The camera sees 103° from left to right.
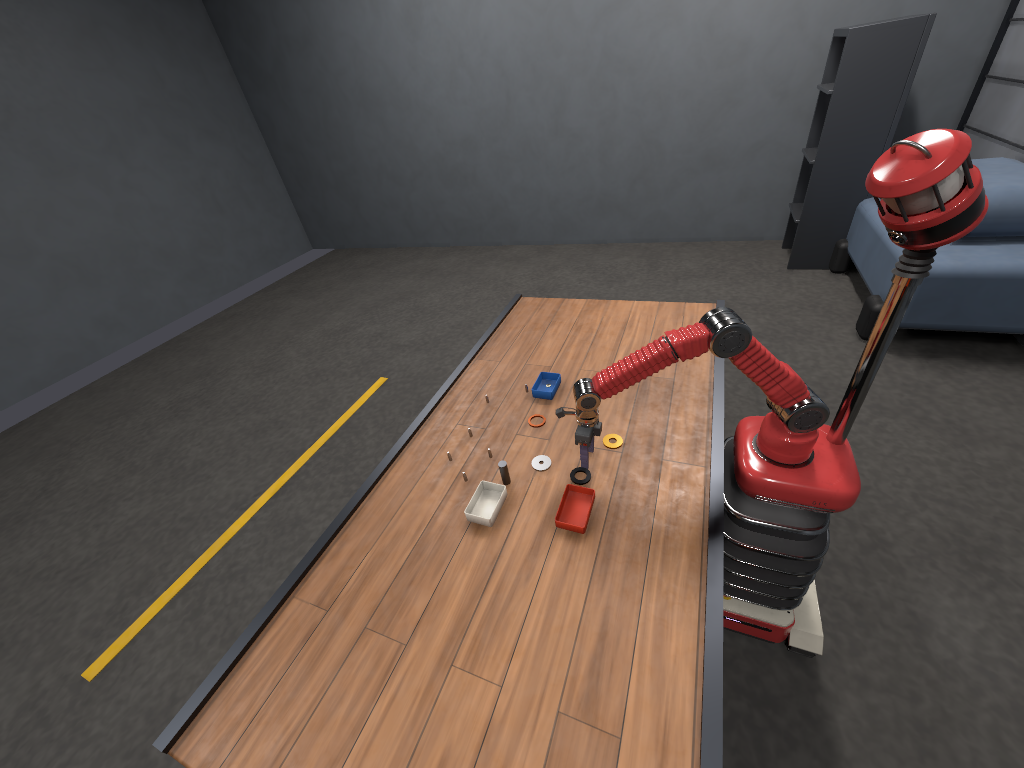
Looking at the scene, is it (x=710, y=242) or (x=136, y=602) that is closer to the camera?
(x=136, y=602)

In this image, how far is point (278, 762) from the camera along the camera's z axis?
2.838 feet

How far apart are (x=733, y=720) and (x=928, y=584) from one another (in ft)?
3.442

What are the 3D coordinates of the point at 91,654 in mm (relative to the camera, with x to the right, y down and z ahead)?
(-2085, 1341, 2032)

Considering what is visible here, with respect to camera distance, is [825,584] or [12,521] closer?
[825,584]

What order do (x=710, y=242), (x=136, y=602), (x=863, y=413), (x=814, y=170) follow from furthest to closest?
1. (x=710, y=242)
2. (x=814, y=170)
3. (x=863, y=413)
4. (x=136, y=602)

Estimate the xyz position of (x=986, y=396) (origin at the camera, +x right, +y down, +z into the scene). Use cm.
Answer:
(284.5, 7.5, 245.6)

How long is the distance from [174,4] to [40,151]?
103.63 inches

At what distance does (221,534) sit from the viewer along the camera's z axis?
2511 millimetres

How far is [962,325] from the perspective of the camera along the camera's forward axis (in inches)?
102.99

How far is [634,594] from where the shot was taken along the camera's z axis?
1024mm

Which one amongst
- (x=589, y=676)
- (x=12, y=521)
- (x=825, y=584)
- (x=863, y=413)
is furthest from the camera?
(x=12, y=521)

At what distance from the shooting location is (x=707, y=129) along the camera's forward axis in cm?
432.1

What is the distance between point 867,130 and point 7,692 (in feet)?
21.162

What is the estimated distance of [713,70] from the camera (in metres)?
4.026

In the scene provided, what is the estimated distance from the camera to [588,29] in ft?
13.740

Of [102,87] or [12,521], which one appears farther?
[102,87]

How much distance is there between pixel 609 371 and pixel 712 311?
1.023 ft

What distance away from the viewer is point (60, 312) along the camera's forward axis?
4.582 meters

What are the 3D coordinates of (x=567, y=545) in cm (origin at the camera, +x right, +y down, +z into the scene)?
(15.7, 45.6, 115.6)

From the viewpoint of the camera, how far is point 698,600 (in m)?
0.991

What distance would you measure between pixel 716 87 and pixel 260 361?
540.1 cm

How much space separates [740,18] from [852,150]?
162.5cm
